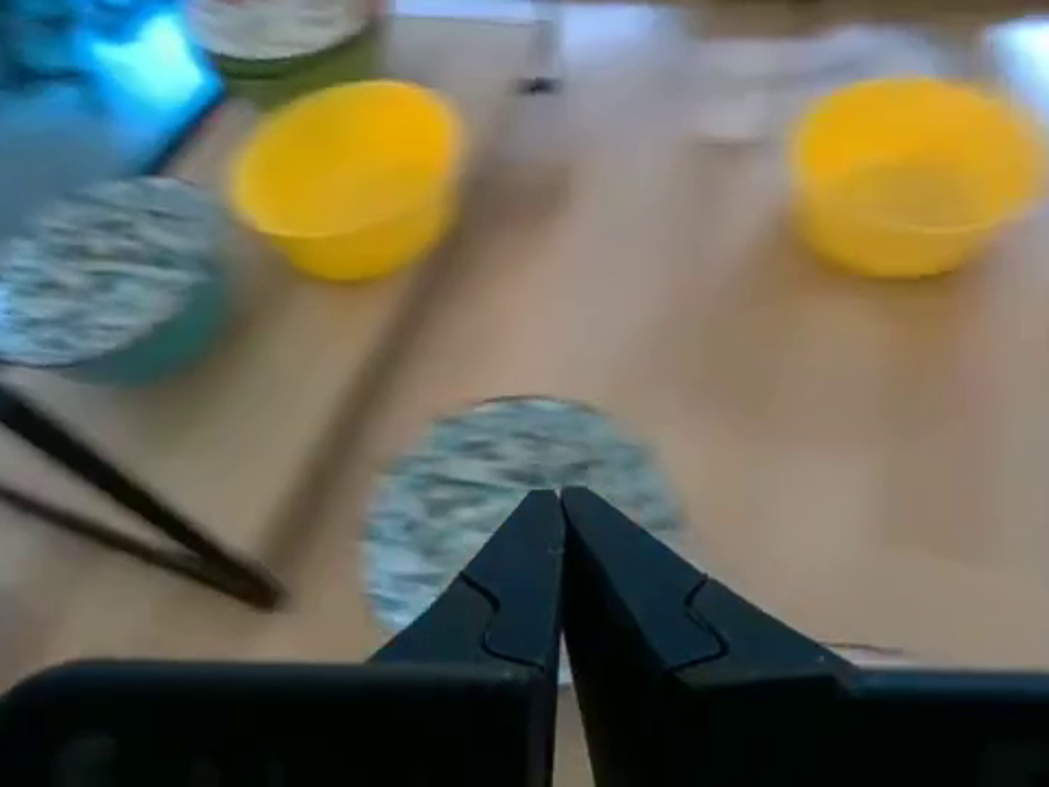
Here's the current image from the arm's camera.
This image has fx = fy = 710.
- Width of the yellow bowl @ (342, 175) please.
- 11.4 centimeters.
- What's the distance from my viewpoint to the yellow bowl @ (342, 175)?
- 39.4 centimeters.
